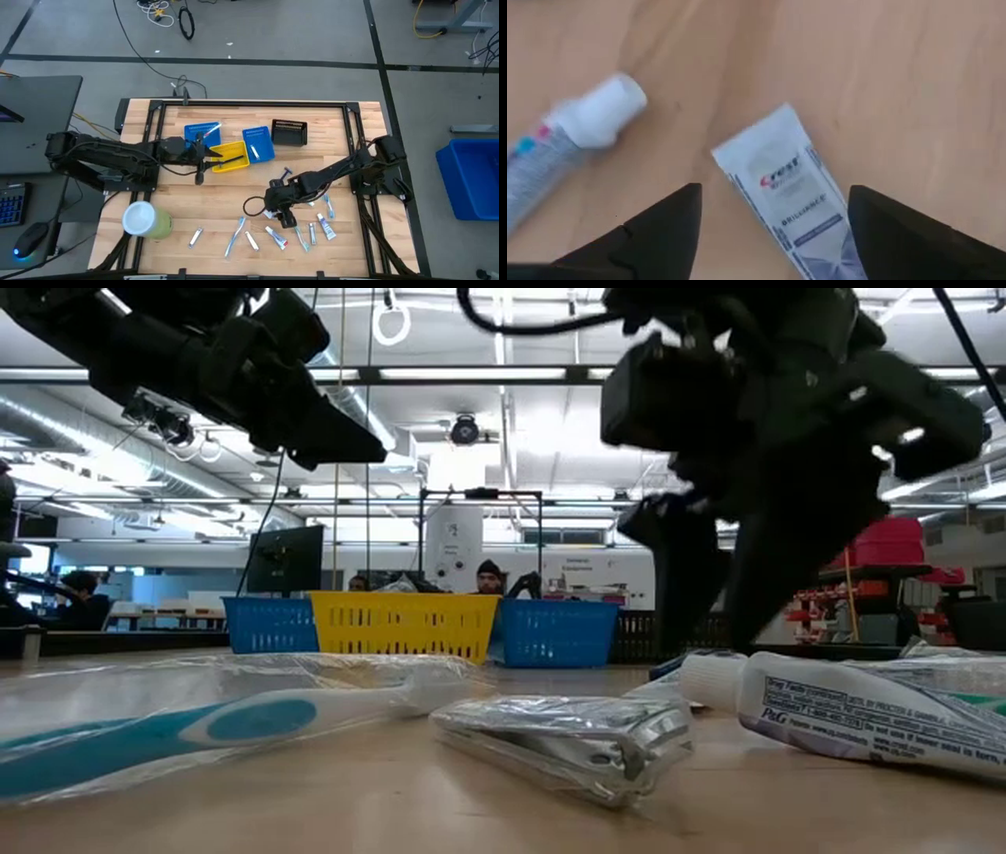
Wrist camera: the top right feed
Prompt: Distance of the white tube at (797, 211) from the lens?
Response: Approx. 0.12 m.

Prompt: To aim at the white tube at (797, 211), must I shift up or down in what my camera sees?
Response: Down.

